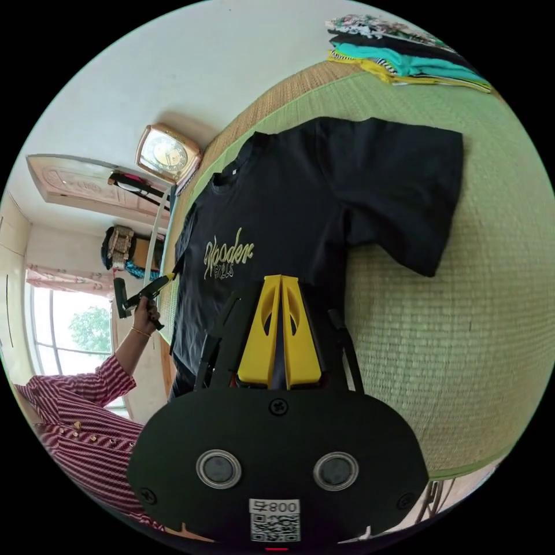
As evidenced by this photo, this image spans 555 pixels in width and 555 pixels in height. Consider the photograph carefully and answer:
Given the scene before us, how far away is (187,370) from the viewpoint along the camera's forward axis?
1.220 ft

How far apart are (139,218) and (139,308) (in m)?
1.85

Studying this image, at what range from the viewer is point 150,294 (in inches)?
15.49

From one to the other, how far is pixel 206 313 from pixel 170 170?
39.75 inches

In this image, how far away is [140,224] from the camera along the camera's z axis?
150.3 cm

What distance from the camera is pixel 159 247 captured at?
1903 millimetres

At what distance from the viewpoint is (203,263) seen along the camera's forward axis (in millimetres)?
362

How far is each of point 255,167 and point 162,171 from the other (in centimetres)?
96.5

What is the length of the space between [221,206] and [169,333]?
535mm

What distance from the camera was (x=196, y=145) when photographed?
2.095 feet

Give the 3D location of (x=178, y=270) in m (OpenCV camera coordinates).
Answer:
(-0.339, -0.046, 0.506)

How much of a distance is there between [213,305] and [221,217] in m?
0.19

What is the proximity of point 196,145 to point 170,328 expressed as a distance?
0.94m

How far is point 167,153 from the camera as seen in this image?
1.996ft

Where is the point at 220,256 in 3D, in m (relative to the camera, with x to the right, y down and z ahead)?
(-0.111, -0.052, 0.310)

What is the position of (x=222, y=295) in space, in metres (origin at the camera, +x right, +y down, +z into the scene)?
(-0.099, 0.022, 0.289)

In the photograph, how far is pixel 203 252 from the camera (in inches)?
14.67

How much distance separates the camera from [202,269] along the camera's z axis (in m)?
0.36
